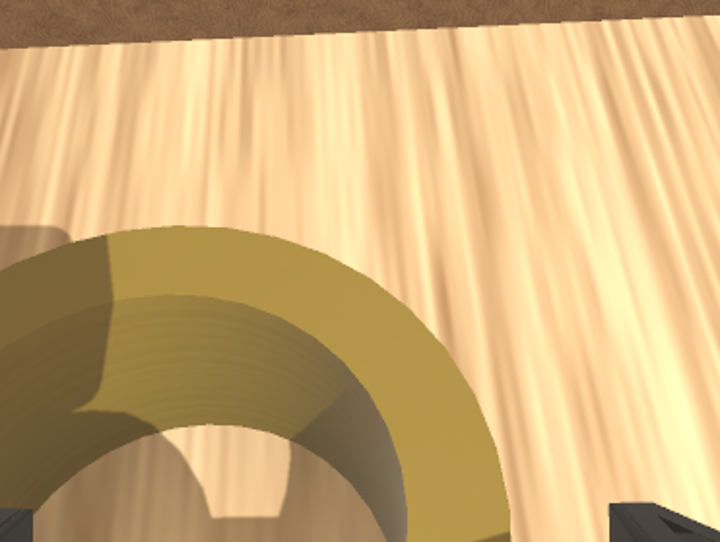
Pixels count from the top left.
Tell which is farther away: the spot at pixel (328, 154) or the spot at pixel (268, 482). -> the spot at pixel (328, 154)
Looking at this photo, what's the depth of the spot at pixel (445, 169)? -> 235 millimeters
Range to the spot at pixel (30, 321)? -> 155 millimeters
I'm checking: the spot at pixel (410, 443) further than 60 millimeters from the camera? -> yes
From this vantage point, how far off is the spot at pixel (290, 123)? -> 245 millimeters
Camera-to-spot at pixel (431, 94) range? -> 251 millimeters
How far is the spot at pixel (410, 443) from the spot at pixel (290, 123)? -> 125 millimeters
